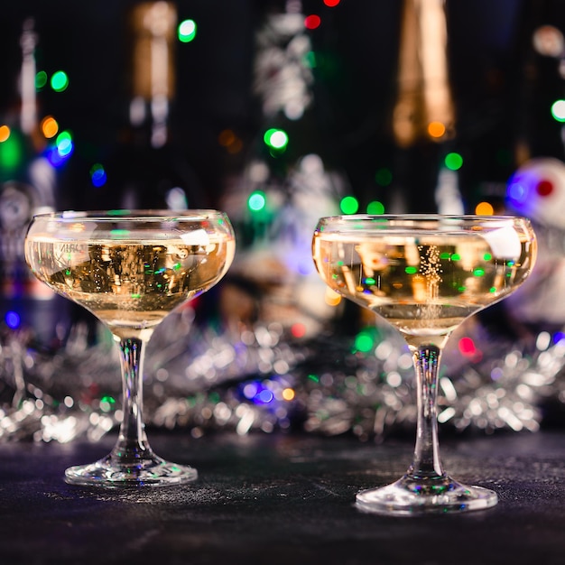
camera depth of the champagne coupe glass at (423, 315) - 75.2 cm.
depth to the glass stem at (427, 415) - 77.0 cm.
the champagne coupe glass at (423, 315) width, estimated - 8.8 cm.
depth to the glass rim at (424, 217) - 74.3 cm.
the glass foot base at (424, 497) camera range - 74.3 cm.
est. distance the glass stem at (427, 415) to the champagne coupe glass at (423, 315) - 5.0 cm.
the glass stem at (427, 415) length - 6.1 cm.
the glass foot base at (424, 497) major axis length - 6.3 cm.
